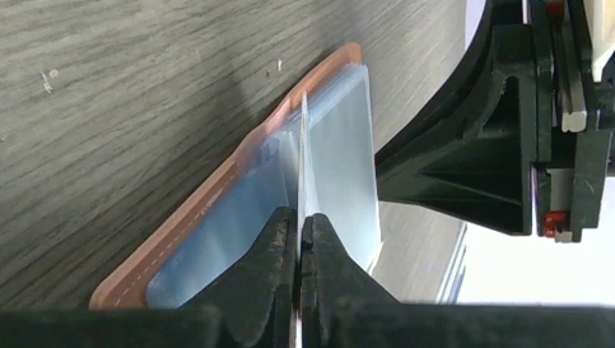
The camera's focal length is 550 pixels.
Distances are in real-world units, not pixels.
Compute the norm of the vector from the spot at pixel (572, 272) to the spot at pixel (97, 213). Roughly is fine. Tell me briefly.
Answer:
About 62 cm.
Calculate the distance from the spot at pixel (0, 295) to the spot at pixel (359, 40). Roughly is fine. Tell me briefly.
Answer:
Approximately 19 cm.
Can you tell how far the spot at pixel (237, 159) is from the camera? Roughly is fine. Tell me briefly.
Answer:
The camera is 16 cm from the spot at pixel (237, 159).
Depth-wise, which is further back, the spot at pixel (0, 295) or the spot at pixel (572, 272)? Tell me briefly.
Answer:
Farther: the spot at pixel (572, 272)
